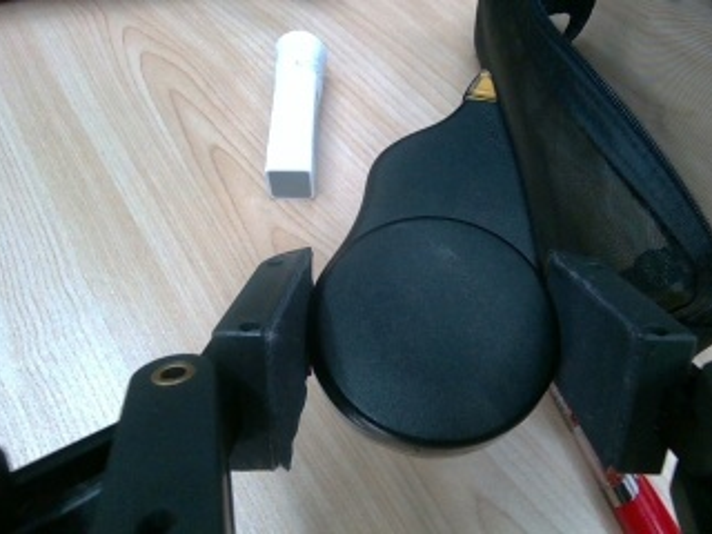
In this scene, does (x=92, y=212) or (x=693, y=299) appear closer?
(x=693, y=299)

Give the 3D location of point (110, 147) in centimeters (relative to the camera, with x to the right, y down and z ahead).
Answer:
(-11.5, -5.6, 23.3)

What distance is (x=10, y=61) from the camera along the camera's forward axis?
26.8 cm

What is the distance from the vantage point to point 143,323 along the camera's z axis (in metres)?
0.183

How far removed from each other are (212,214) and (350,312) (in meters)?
0.136

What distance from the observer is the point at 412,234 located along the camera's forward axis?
0.099 meters

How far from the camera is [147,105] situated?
0.818ft

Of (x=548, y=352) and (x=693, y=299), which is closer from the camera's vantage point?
(x=548, y=352)

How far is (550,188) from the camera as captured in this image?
0.465 ft

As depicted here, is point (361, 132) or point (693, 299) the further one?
point (361, 132)

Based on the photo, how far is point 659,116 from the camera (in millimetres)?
250

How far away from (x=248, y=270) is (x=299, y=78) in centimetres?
9.6

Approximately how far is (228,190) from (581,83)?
0.488ft

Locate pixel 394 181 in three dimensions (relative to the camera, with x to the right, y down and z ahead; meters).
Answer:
(0.010, -0.023, 0.127)

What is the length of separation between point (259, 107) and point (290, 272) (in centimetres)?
18.1

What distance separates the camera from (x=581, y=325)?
0.083 metres

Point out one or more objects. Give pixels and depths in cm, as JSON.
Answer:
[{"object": "black pouch", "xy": [677, 143], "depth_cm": 24.0}, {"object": "round black bottle", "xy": [432, 323], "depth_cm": 9.1}]

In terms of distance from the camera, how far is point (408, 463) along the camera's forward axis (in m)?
0.156
